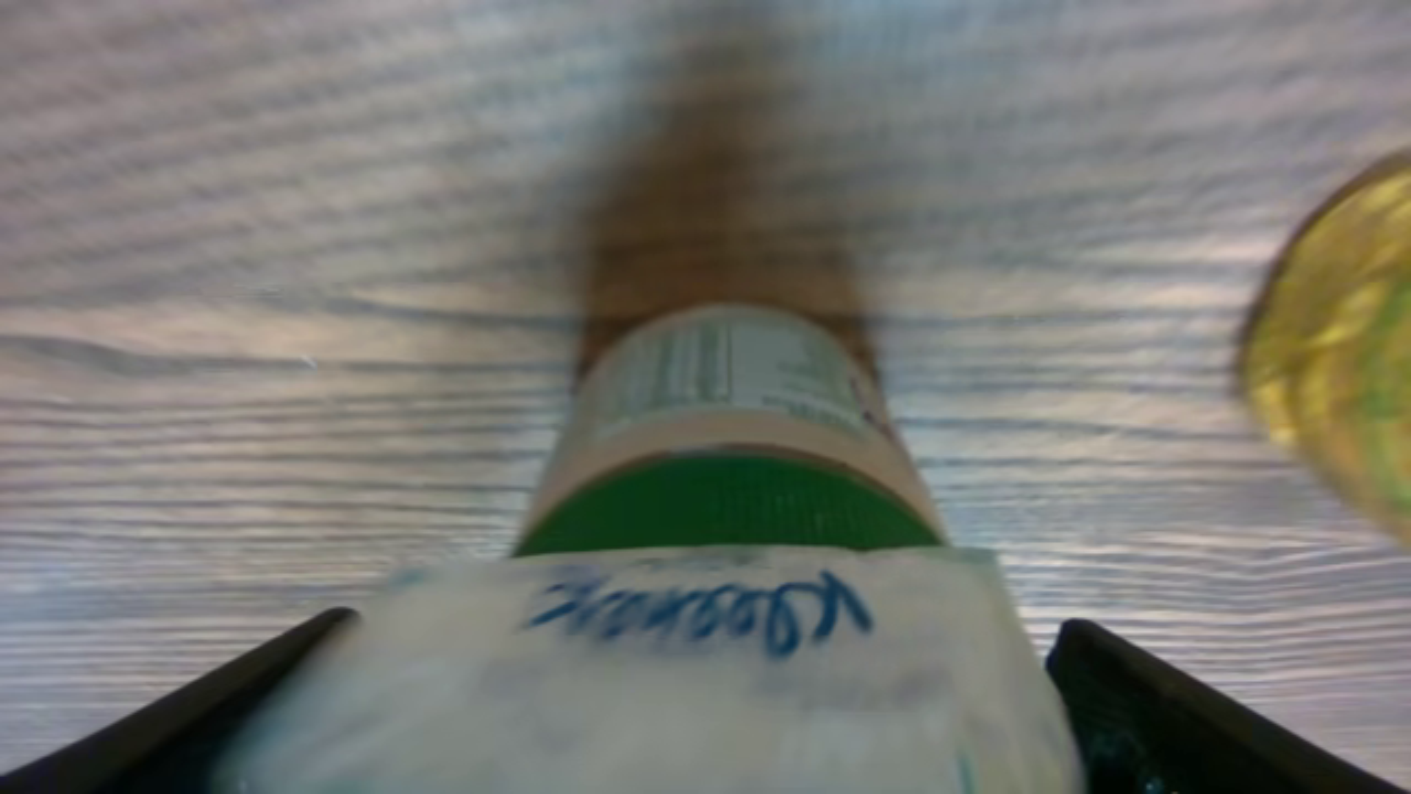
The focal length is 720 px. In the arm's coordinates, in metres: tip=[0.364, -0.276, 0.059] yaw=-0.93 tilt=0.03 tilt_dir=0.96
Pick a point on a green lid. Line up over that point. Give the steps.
Green lid: at (733, 497)
Spot straight below the gripper: (707, 433)
Error right in the picture ≈ 0.004 m
Error up in the picture ≈ 0.023 m (as if seen from straight overhead; perspective puts the point's pixel below the landing spot)
Picture right, in the arm's axes = (cos(yaw), sin(yaw)) = (cos(-0.93), sin(-0.93)) = (0.598, -0.802)
Picture up, in the arm's axes = (-sin(yaw), cos(yaw)) = (0.802, 0.598)
Move = error right × picture right + error up × picture up = 0.004 × (0.598, -0.802) + 0.023 × (0.802, 0.598) = (0.021, 0.011) m
New position = tip + move = (0.364, -0.276) + (0.021, 0.011) = (0.385, -0.265) m
Distance to move = √(0.021² + 0.011²) = 0.024 m
Already lined up (within 0.02 m)? 0.024 ≥ 0.02, so no
